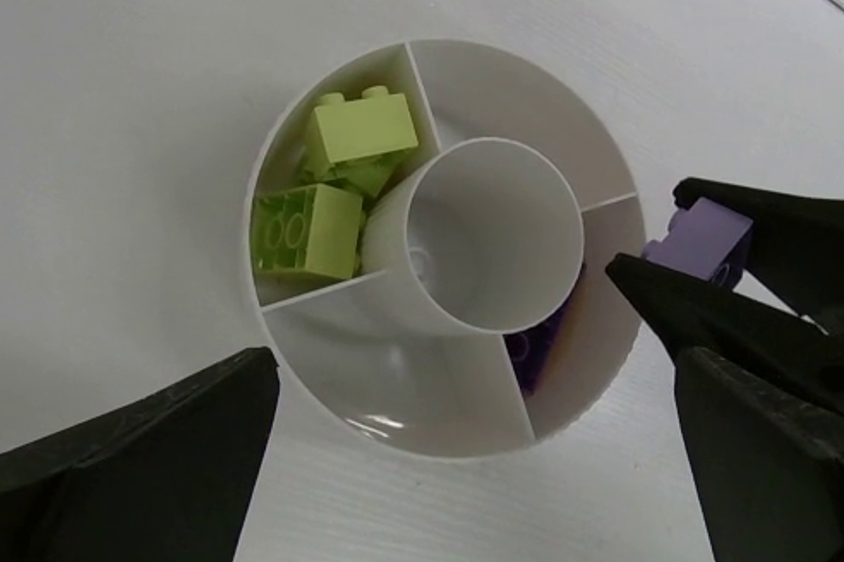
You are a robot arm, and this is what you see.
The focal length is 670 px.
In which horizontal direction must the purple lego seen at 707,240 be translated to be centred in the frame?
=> left
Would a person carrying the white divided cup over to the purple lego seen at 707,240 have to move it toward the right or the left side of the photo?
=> right
